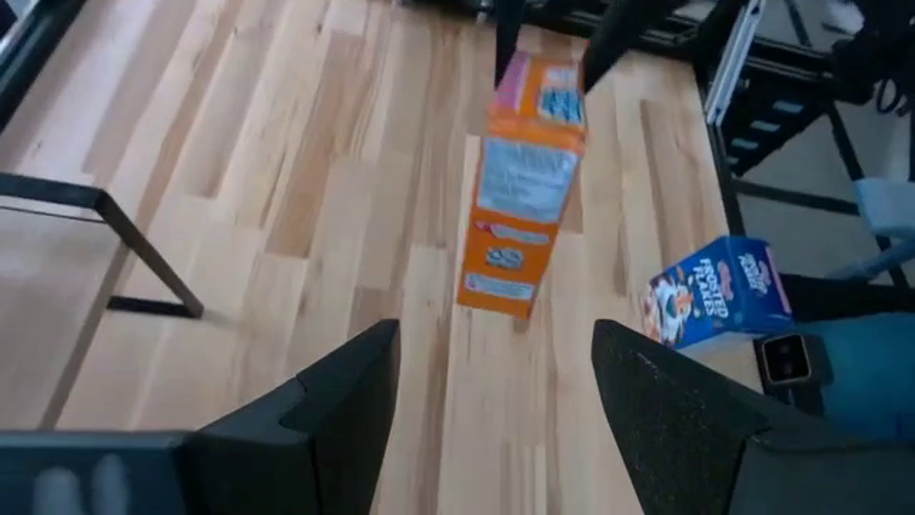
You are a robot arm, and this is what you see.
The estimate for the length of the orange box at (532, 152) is 13 cm.
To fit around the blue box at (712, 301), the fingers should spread 8 cm.
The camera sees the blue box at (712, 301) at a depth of 37 cm.
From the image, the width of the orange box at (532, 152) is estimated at 4 cm.
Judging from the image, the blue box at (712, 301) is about 12 cm long.
